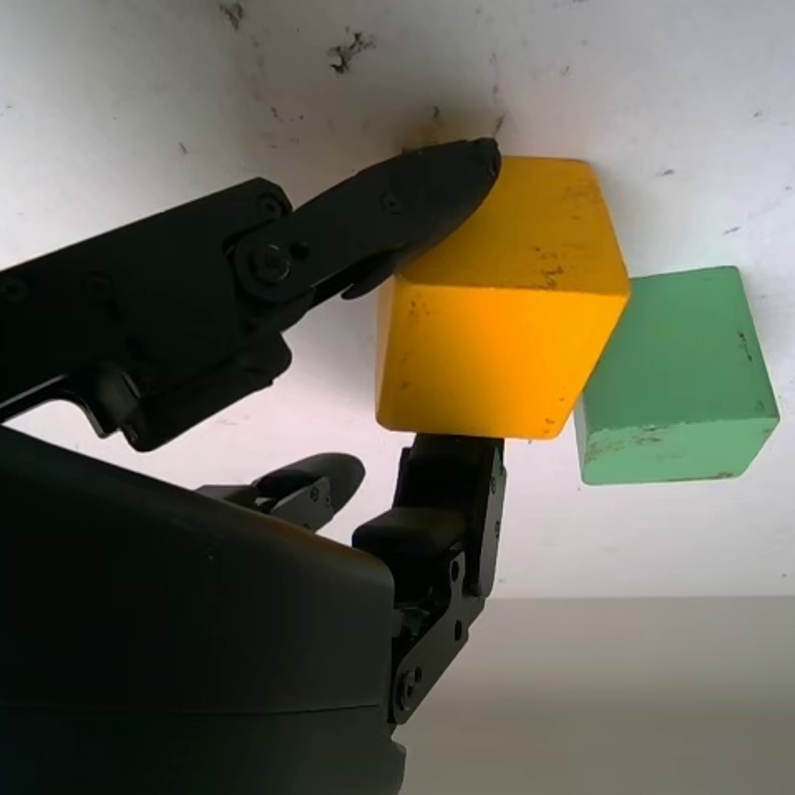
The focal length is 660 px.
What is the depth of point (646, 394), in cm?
17.8
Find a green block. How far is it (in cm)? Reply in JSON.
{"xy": [676, 407], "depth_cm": 17.4}
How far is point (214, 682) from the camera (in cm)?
6.7
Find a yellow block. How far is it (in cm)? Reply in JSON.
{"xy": [498, 322], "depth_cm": 12.2}
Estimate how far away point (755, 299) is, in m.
0.202
